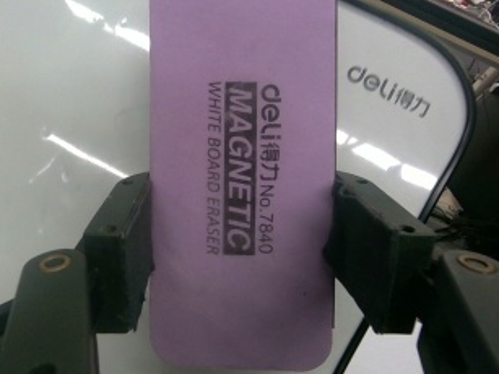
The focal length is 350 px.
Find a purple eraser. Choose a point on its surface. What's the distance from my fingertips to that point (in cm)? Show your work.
Where the fingertips would meet: pixel (237, 199), depth: about 11.2 cm
Purple eraser: pixel (244, 47), depth: about 9.2 cm
Ahead = object depth - fingertip depth = 9.2 - 11.2 = -2.0 cm
Right of the fingertips: about 0.0 cm
Down from the fingertips: about -4.1 cm
Straight-line distance = sqrt(ahead^2 + right^2 + down^2) = sqrt((-2.0)^2 + 0.0^2 + (-4.1)^2) = 4.6 cm
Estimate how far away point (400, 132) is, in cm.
11.7
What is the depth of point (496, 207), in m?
1.335
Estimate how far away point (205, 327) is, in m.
0.099
